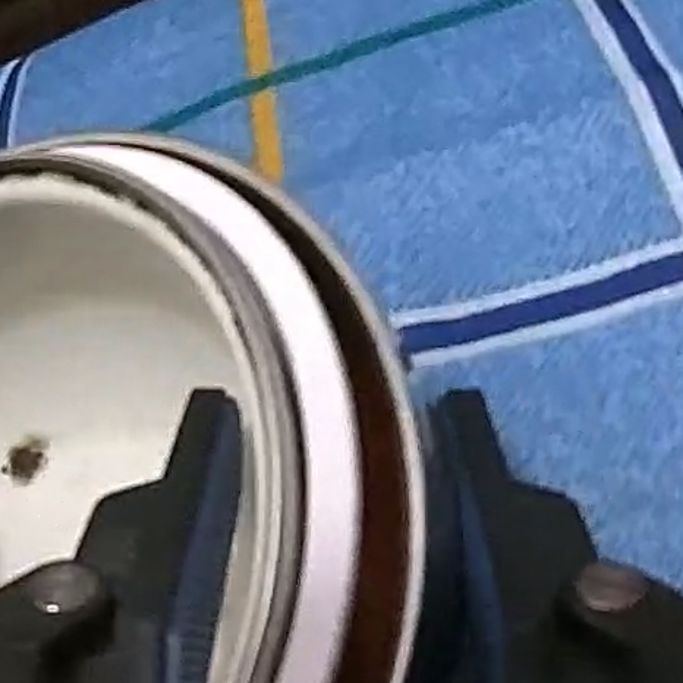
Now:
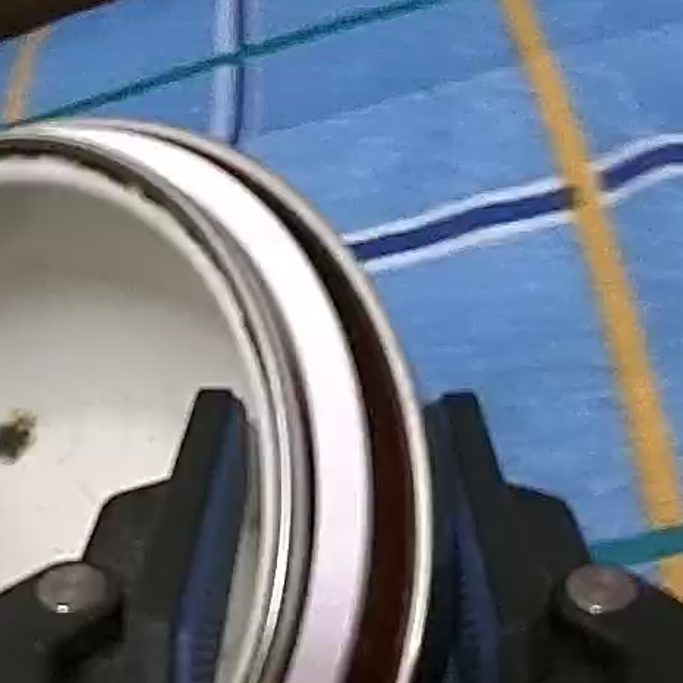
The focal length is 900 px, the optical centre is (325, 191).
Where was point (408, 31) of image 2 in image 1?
hidden
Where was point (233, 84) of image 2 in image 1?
out of view
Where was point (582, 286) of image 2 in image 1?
hidden
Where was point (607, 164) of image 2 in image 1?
hidden
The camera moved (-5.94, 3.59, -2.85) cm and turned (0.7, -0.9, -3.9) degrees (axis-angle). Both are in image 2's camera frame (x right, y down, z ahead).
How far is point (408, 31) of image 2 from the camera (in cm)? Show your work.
In image 1: hidden, so can't triangulate
Estimated depth ≈ 24.1 cm
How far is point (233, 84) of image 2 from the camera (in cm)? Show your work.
In image 1: out of view, so can't triangulate
Estimated depth ≈ 25.2 cm
